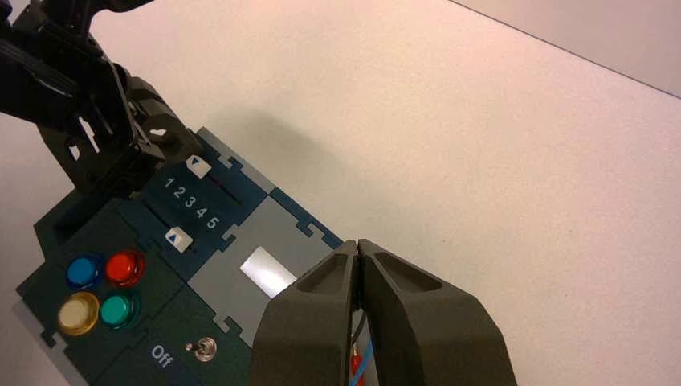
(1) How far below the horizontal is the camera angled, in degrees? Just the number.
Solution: 70
